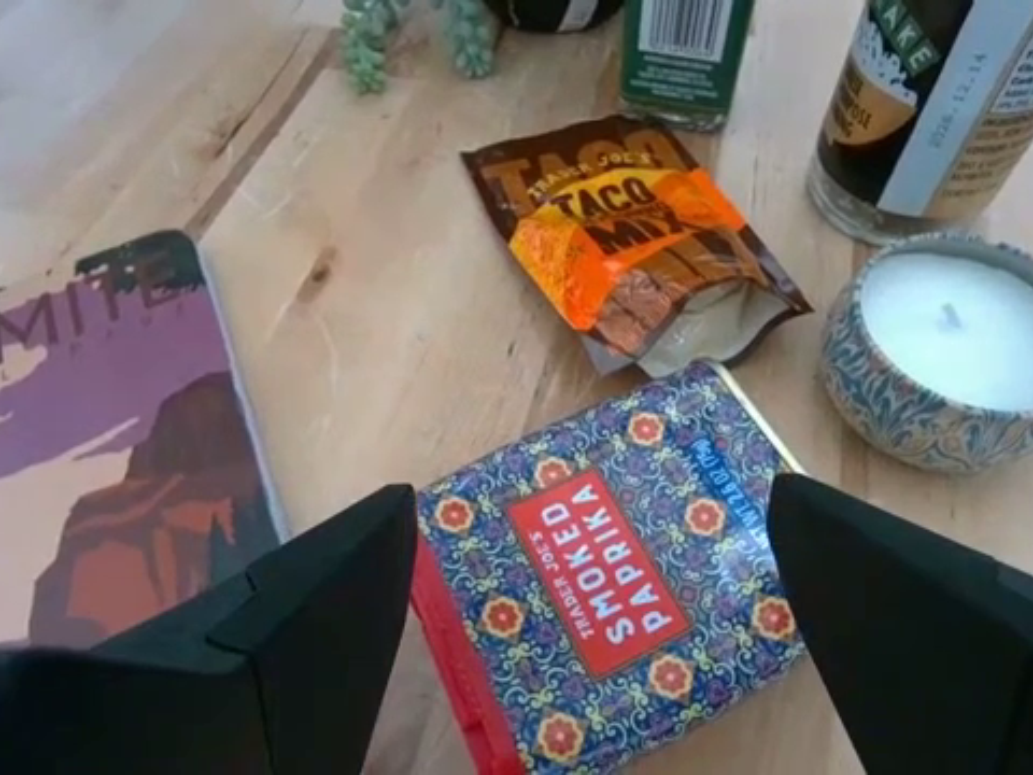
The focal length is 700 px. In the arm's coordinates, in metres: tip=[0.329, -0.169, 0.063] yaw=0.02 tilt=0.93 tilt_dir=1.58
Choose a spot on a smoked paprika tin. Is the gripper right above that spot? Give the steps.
Smoked paprika tin: at (618, 562)
Where the gripper would land: (578, 574)
Gap right in the picture ≈ 0.008 m
Gap up in the picture ≈ 0.002 m
Picture right, in the arm's axes = (cos(yaw), sin(yaw)) = (cos(0.02), sin(0.02)) = (1.000, 0.020)
Picture up, in the arm's axes = (-sin(yaw), cos(yaw)) = (-0.020, 1.000)
Move = gap right × picture right + gap up × picture up = 0.008 × (1.000, 0.020) + 0.002 × (-0.020, 1.000) = (0.008, 0.002) m
Target = tip + move = (0.329, -0.169) + (0.008, 0.002) = (0.337, -0.167) m
Distance to move = √(0.008² + 0.002²) = 0.008 m
Lined up (within 0.02 m)? 0.008 < 0.02, so yes
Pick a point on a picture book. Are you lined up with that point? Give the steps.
Picture book: at (7, 474)
Where the gripper would land: (578, 574)
Gap right in the picture ≈ -0.153 m
Gap up in the picture ≈ 0.041 m
Picture right, in the arm's axes = (cos(yaw), sin(yaw)) = (cos(0.02), sin(0.02)) = (1.000, 0.020)
Picture up, in the arm's axes = (-sin(yaw), cos(yaw)) = (-0.020, 1.000)
Move = gap right × picture right + gap up × picture up = -0.153 × (1.000, 0.020) + 0.041 × (-0.020, 1.000) = (-0.154, 0.038) m
Target = tip + move = (0.329, -0.169) + (-0.154, 0.038) = (0.175, -0.131) m
Distance to move = √((-0.154)² + 0.038²) = 0.159 m
Lined up (within 0.02 m)? 0.159 ≥ 0.02, so no
